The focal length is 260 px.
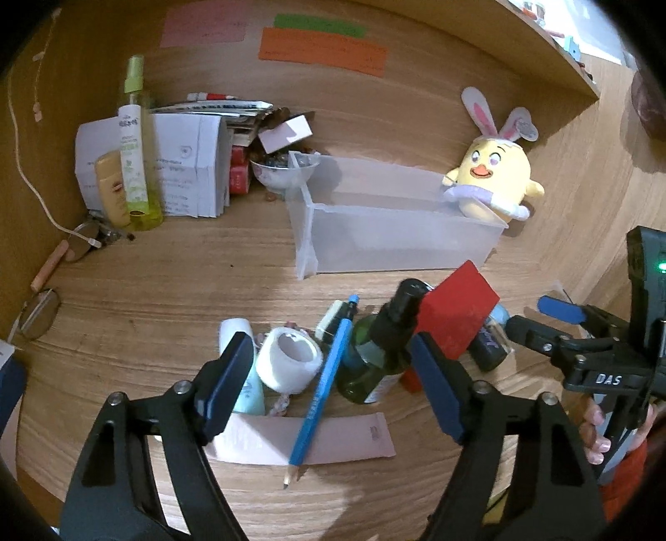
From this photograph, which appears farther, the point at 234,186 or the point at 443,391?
the point at 234,186

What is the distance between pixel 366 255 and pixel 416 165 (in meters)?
0.322

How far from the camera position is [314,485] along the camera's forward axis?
0.355 ft

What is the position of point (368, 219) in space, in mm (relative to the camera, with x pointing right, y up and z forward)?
(31, 42, 217)

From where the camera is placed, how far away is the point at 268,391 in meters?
0.152

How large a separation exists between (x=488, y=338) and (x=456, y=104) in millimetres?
448

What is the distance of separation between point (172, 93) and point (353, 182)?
1.143ft

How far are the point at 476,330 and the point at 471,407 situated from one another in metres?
0.149

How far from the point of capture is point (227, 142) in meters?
0.267

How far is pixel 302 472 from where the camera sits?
11.4 centimetres

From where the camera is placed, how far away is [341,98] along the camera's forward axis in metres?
0.364

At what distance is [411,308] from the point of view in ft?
0.375

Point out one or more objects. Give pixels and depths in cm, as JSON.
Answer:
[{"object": "white tape roll", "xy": [290, 365], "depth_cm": 13.7}, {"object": "worktop", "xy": [167, 291], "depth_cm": 19.9}, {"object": "dark green spray bottle", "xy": [377, 358], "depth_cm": 12.9}, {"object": "pink tube", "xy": [346, 437], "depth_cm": 12.9}, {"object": "blue pencil", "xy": [321, 395], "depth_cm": 13.4}]

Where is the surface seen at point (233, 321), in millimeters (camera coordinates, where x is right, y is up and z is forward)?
(-68, -37, 164)

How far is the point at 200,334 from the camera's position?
6.89 inches

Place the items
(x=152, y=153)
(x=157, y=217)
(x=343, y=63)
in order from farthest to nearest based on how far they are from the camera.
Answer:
(x=343, y=63) > (x=157, y=217) > (x=152, y=153)

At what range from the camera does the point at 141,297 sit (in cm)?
18.6

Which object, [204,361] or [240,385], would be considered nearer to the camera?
[240,385]
